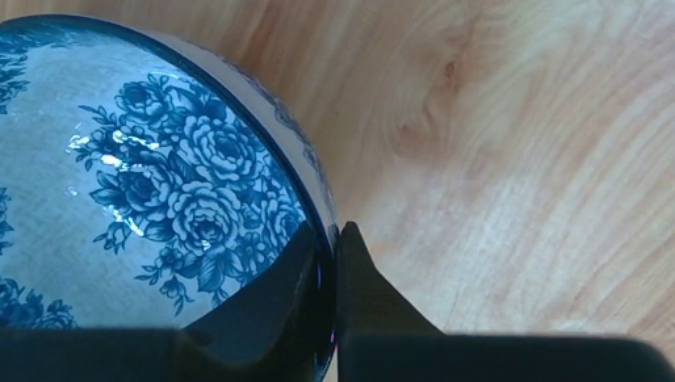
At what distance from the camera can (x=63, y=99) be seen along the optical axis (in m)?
0.159

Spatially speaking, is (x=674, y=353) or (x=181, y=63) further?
(x=674, y=353)

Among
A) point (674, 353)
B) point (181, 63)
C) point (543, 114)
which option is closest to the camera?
point (181, 63)

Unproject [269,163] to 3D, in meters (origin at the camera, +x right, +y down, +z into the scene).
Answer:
(-0.019, -0.008, 0.157)

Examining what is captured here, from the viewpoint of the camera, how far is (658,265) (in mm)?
162

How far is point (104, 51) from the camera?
15.0 cm

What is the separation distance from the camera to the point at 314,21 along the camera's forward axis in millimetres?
159

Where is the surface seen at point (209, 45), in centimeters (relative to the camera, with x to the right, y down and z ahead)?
(-3.9, -4.5, 17.1)

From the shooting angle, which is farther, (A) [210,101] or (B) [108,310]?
(B) [108,310]

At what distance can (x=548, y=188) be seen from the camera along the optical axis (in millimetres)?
161

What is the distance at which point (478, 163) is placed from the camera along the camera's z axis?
0.164 metres

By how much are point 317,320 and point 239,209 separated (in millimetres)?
90

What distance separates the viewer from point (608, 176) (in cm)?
15.5

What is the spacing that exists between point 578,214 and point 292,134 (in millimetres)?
87

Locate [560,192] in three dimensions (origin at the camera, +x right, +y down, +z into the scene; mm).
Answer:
(64, 0, 160)

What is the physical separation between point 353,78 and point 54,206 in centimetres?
9.8

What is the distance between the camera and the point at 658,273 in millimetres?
163

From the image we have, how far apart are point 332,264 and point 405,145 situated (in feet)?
0.202

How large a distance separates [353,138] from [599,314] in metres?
0.093

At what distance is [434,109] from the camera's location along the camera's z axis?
16.0 centimetres

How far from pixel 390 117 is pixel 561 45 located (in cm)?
5.1

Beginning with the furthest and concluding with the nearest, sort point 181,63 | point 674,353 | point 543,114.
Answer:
point 674,353 → point 543,114 → point 181,63
